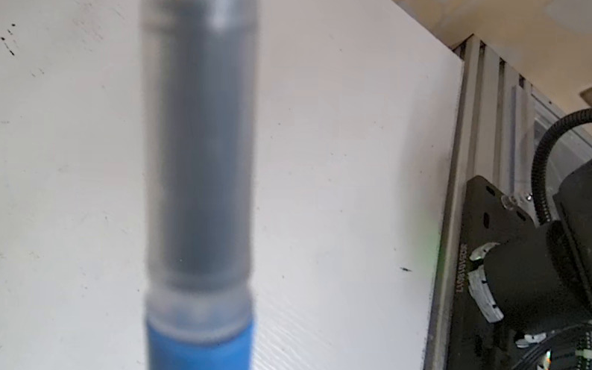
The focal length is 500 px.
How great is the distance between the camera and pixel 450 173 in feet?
1.56

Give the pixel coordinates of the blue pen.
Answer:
[199,197]

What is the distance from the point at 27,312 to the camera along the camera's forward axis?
0.694ft

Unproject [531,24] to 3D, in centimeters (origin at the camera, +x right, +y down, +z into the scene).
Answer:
(24.7, -16.4, 60.8)

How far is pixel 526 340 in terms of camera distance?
1.264 feet

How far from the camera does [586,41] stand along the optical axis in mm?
607

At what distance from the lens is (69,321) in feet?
0.73

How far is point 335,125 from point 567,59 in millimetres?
356

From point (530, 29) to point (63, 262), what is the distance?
563 millimetres

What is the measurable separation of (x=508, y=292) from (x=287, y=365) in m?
0.17

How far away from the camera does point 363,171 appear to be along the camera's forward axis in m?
0.40

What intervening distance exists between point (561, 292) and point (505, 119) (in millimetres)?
257

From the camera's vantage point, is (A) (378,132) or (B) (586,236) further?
(A) (378,132)

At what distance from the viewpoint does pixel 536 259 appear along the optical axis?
36.3 centimetres

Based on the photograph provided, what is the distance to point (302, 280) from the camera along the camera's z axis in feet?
1.04

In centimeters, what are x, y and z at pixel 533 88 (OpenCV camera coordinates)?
(26.5, -10.6, 64.9)

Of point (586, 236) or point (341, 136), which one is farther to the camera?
point (341, 136)
